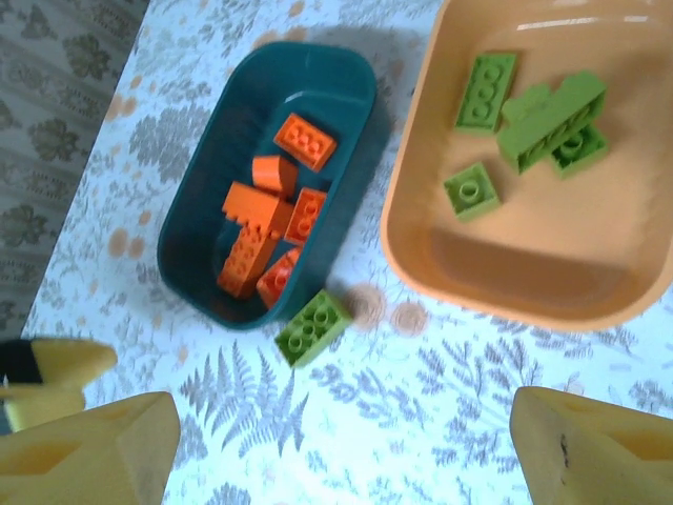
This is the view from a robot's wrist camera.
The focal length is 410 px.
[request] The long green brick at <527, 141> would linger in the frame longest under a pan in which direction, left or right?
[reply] right
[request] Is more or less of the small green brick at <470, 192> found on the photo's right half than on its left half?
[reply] more
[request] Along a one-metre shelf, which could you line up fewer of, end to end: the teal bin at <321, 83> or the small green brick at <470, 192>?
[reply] the teal bin
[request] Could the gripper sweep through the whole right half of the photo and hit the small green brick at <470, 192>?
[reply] yes
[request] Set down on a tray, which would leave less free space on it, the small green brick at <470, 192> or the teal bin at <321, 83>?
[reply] the teal bin
